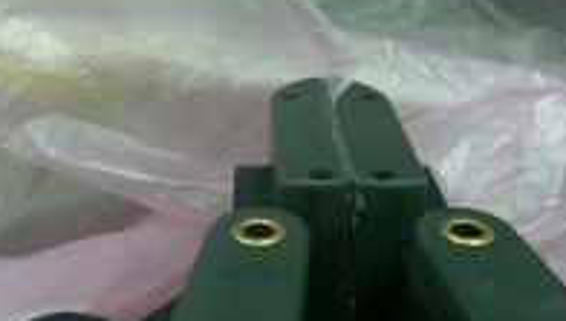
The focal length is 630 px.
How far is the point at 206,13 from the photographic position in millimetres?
176

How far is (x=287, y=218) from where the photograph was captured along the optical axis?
0.260 ft

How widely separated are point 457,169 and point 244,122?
5.8cm

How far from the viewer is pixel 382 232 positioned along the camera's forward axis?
0.290 ft

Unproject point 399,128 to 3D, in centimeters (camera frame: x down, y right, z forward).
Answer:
(-0.5, 2.0, 10.6)

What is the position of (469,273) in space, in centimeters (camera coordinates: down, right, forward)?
(1.2, 2.1, 7.0)

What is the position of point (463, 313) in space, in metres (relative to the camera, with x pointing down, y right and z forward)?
(0.015, 0.018, 0.065)

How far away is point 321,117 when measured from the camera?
11.1cm

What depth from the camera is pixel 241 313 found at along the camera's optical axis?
0.064m

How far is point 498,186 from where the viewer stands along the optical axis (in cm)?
16.2

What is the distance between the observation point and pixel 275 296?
6.7 centimetres

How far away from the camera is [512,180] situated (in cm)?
16.3

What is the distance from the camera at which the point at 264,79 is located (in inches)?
6.76
